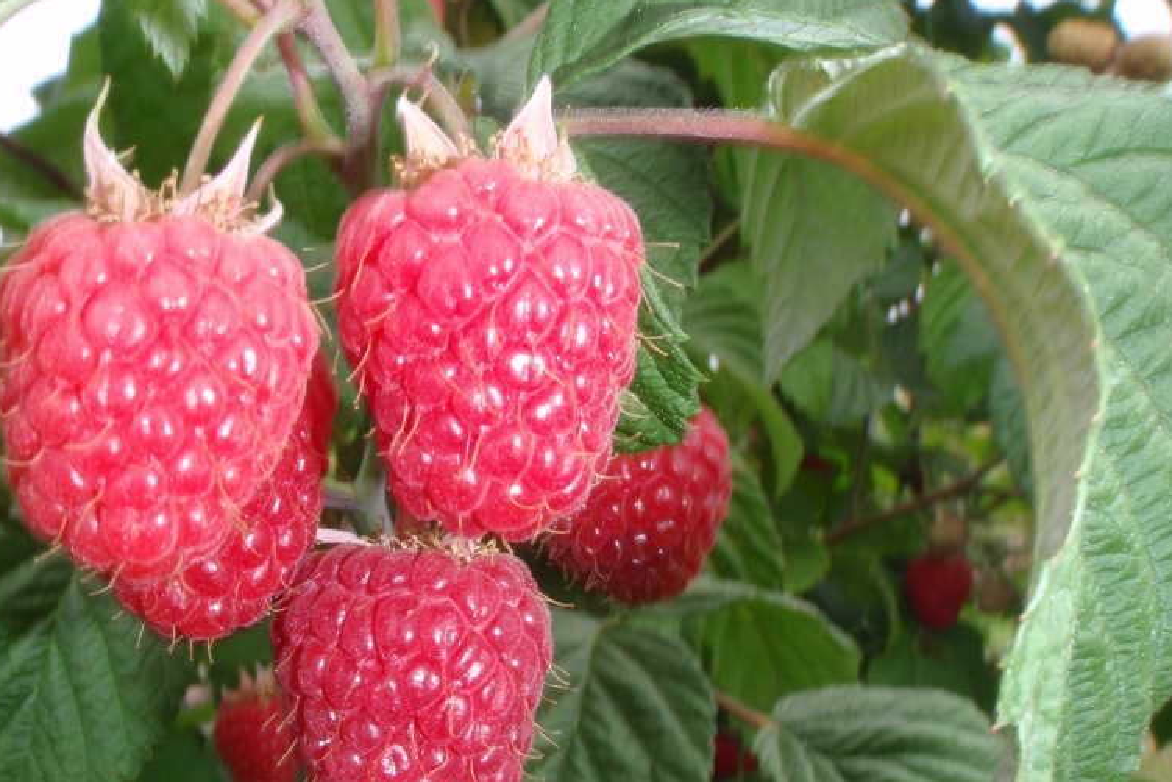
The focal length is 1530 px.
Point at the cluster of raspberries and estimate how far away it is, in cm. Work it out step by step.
Pixel: (461, 430)
Edge pixels: (89, 130), (543, 679)
Size in the image = sqrt((543 - 89)^2 + (679 - 130)^2) = 712 px
True size: about 4.8 cm
Depth = focal length * true size / size in the image = 1530 * 4.8 / 712 = 10.3 cm
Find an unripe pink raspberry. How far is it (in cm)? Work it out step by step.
Pixel: (145, 370)
Edge pixels: (117, 572), (248, 144)
Size in the image = sqrt((248 - 117)^2 + (572 - 144)^2) = 448 px
True size: about 2.9 cm
Depth = focal length * true size / size in the image = 1530 * 2.9 / 448 = 9.9 cm
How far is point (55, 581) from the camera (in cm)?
14.7
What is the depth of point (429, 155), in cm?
10.4
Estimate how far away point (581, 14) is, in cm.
11.4
